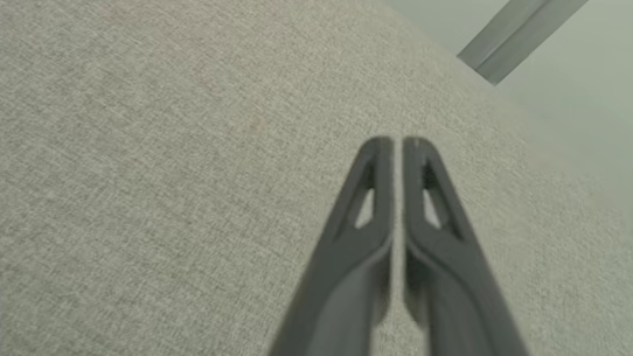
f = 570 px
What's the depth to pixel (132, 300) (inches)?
7.6in from the camera.
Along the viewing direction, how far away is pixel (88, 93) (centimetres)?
The camera is 22.8cm from pixel (88, 93).
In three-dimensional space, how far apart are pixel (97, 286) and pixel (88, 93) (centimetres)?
Straight line: 7.9cm.
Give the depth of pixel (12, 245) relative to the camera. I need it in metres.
The camera is 0.184m from pixel (12, 245).
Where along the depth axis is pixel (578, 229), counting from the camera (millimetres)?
It's roughly 368mm from the lens.
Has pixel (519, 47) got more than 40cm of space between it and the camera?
yes
